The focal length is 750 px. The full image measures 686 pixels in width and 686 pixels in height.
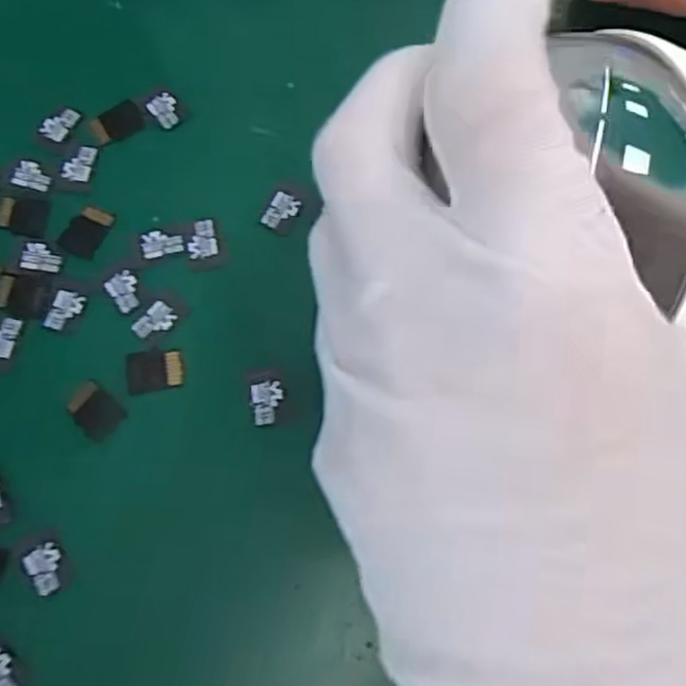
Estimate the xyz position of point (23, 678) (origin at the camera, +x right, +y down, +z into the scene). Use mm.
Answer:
(-76, 79, 194)

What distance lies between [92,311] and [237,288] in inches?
1.58

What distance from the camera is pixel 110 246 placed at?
8.41 inches

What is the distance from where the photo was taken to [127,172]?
8.62 inches

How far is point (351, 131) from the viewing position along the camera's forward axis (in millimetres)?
137

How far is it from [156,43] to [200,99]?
0.078ft

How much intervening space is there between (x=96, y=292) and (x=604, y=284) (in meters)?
0.147

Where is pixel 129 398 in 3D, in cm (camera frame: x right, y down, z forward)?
(-5.6, 1.4, 20.5)

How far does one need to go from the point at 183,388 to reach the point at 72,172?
0.073 metres

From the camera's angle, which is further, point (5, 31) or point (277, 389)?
point (5, 31)

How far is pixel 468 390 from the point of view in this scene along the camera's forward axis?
0.115 meters

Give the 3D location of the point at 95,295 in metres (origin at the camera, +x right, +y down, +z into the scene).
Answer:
(-0.069, -0.014, 0.211)

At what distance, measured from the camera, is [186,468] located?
0.201 metres

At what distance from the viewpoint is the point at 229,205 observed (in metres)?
0.215

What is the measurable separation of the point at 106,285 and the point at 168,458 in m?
0.051

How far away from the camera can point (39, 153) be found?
221 mm

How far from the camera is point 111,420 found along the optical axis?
20.4 cm

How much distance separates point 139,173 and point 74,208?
21 mm

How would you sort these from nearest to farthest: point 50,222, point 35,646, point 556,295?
point 556,295 → point 35,646 → point 50,222

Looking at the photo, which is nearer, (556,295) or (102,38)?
(556,295)

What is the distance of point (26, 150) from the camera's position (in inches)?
8.71

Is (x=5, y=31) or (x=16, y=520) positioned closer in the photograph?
(x=16, y=520)

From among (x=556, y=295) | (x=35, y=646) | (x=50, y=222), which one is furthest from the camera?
(x=50, y=222)
